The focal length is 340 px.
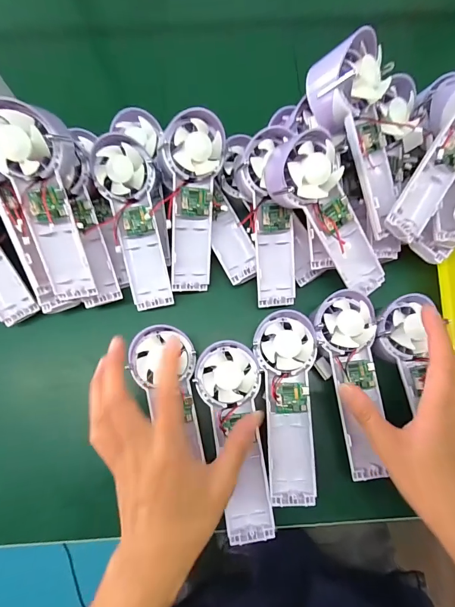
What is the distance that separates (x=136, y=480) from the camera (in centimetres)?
25.9

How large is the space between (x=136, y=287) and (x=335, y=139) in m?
0.25

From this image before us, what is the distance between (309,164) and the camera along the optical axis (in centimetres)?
29.8

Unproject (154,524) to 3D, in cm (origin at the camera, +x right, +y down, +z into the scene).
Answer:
(-5.2, 15.8, 24.7)

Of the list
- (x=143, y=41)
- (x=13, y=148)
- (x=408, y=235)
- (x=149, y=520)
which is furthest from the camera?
(x=143, y=41)

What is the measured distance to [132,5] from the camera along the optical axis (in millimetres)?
587

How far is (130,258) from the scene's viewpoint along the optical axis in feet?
1.22

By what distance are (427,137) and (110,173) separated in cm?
32.5

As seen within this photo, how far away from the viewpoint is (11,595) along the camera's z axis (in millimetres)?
1233

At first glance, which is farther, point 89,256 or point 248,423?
point 89,256

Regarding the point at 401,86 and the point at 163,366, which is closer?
the point at 163,366

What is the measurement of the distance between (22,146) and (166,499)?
297mm

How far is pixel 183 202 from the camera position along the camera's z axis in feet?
1.16

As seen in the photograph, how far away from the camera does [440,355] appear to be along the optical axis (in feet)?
0.86

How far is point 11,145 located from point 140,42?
0.49 m

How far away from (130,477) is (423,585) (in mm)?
369

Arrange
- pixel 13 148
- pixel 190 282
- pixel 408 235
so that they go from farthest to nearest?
1. pixel 190 282
2. pixel 408 235
3. pixel 13 148

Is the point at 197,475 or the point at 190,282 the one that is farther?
the point at 190,282

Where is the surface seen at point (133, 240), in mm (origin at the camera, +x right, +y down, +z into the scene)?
(-102, -68, 372)

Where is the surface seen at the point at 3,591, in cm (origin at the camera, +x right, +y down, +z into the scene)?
(-79.1, 101.8, 121.9)

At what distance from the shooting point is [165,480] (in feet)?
0.83

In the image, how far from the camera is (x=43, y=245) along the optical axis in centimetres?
33.3

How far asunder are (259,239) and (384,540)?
0.39 m
